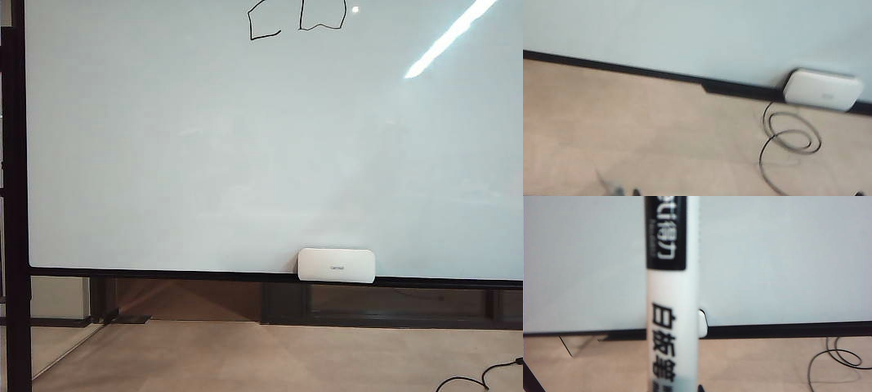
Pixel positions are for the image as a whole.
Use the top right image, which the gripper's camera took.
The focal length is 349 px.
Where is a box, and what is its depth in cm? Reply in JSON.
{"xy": [823, 90], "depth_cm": 58.0}
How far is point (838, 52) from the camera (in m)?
0.576
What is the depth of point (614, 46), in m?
0.537
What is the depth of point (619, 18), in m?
0.511
